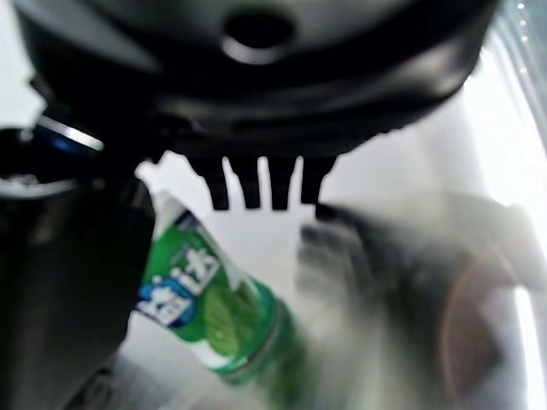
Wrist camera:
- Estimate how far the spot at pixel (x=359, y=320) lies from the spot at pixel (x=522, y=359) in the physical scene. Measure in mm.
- 66 mm
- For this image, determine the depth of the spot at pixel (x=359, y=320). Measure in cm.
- 12.1 cm
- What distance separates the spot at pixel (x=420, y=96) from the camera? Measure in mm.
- 53 mm
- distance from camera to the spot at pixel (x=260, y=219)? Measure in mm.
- 167 mm
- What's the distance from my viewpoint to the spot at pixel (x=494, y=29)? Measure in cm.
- 19.4 cm
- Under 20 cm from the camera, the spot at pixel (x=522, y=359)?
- Yes
